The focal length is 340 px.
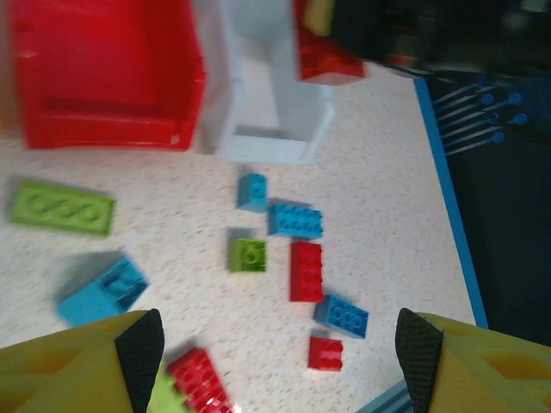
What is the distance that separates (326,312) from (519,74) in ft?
0.890

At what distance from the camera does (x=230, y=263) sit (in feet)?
1.056

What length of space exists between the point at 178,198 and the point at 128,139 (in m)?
0.071

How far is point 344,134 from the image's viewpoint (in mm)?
478

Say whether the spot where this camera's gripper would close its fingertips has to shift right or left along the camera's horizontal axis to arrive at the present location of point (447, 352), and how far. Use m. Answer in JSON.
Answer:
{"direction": "right", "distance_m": 0.033}

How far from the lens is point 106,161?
0.280m

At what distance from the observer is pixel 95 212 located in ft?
0.852

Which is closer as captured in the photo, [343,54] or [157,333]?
[157,333]

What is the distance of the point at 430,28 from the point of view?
176 mm

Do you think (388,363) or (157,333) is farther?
(388,363)

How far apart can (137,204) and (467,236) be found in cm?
61.0

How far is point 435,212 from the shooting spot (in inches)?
22.80

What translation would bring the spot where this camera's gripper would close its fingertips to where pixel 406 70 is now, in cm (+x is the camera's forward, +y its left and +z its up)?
(10.5, -7.7, 11.5)

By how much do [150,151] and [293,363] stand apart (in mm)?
254

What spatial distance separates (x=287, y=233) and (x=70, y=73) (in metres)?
0.244

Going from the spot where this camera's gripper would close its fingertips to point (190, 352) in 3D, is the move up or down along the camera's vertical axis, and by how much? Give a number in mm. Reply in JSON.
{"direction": "down", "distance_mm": 89}

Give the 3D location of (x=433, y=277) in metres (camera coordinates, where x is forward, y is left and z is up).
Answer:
(0.533, -0.253, -0.114)

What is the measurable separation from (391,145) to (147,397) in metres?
0.530

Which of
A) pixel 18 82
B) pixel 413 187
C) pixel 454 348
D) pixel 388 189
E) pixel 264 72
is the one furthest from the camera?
pixel 413 187

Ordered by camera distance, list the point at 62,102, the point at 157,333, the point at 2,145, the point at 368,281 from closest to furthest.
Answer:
the point at 157,333 < the point at 2,145 < the point at 62,102 < the point at 368,281

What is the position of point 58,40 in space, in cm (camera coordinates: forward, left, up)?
(27.5, 18.0, 13.7)

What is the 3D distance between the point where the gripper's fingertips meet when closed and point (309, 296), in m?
0.269

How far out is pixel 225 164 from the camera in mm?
350

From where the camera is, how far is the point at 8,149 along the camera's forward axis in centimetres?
24.2

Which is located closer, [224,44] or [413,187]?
[224,44]

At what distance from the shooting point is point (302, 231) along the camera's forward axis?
14.40 inches

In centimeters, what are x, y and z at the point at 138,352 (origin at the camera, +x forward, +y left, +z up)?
(7.8, 3.2, -3.4)
